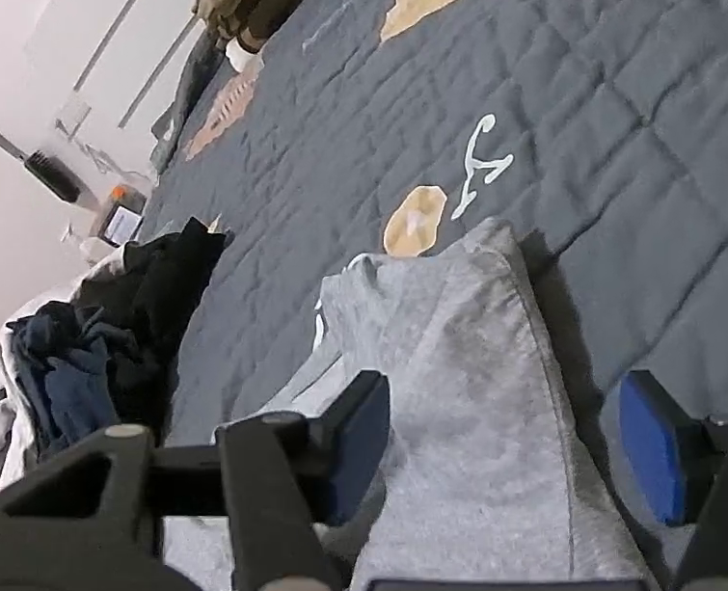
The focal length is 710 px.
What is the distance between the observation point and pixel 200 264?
2.699ft

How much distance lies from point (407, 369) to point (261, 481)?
0.855 ft

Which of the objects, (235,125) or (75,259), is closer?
(235,125)

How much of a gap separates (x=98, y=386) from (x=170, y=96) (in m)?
1.282

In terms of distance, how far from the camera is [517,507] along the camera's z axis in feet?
0.833

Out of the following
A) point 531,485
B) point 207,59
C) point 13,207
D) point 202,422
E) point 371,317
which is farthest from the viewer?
point 13,207

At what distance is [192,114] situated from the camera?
161.9 cm

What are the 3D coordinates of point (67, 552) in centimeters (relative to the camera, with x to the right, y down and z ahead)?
(-3.1, 2.7, 6.6)

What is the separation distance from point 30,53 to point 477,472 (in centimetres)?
186.2

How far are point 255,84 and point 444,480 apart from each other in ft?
3.515

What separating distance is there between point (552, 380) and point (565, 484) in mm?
43

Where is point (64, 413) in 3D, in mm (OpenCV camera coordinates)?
(-302, 121, 669)

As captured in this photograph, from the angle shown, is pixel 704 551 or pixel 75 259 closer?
pixel 704 551

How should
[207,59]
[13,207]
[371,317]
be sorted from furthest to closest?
1. [13,207]
2. [207,59]
3. [371,317]

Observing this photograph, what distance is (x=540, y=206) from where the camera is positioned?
14.20 inches

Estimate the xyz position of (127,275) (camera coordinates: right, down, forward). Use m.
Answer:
(-0.287, -0.019, 0.837)

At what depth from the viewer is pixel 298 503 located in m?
0.079

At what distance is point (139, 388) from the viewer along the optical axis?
2.259 feet

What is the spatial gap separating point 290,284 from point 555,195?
0.285 meters

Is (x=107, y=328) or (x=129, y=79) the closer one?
(x=107, y=328)

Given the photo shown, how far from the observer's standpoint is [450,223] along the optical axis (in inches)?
16.70

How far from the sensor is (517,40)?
1.548ft

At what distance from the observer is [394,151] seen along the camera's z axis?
0.551 m
